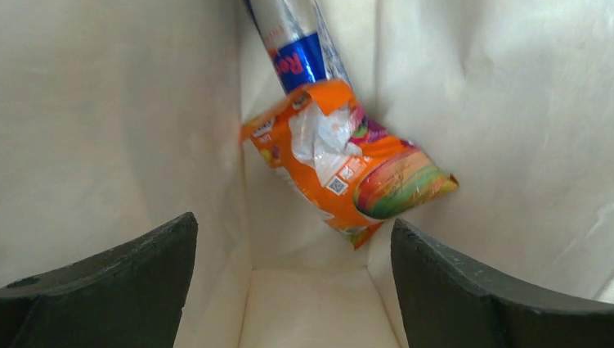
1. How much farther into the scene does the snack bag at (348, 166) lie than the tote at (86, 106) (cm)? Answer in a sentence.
It's 10.3 cm deeper.
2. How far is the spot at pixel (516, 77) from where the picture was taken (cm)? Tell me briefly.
Maybe 19.2 cm.
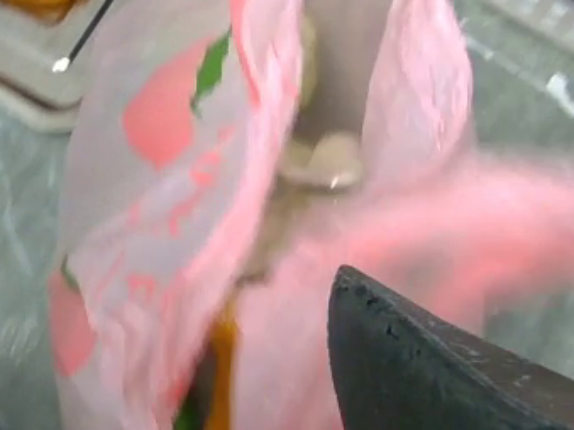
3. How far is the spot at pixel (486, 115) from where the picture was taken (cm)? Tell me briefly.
Maybe 45.5 cm.
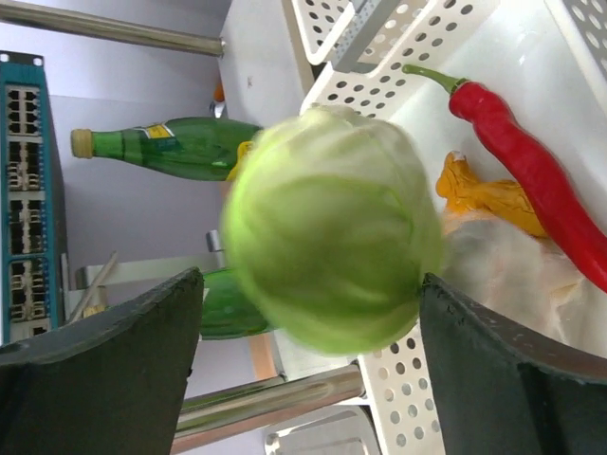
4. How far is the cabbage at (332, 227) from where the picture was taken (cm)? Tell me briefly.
Maybe 13.1 cm.
